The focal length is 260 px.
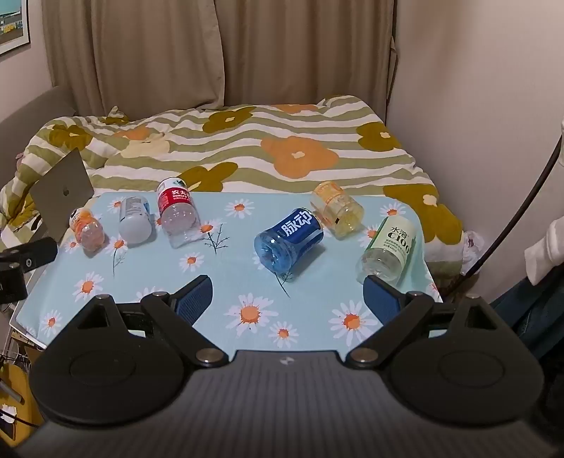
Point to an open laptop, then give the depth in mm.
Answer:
(62, 196), 641 mm

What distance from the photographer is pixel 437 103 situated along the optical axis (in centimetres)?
89.1

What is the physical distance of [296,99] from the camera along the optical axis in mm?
1486

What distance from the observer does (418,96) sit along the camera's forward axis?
3.356 feet

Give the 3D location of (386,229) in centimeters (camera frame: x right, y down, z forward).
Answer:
(14.4, 1.8, 35.8)

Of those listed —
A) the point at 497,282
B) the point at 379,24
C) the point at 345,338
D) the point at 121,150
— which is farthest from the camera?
the point at 379,24

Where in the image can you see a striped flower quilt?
(247, 141)

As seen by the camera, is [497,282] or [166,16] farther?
[166,16]

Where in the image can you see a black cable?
[522, 210]

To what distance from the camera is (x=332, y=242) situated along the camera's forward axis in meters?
0.414

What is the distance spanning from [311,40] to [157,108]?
3.346ft

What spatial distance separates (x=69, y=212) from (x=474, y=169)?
1408mm

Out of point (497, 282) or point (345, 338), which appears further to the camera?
point (497, 282)

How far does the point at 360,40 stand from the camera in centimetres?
121.5

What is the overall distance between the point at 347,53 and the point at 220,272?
58.36 inches

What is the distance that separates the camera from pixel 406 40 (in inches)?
39.47

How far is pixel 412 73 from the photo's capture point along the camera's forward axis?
3.375 feet

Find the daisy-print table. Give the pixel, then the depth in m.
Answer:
(226,257), 0.393 m

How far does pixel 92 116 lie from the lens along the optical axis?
123.2 cm

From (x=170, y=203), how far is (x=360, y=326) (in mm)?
338

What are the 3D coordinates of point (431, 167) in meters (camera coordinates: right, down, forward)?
(0.634, -0.212, 1.002)
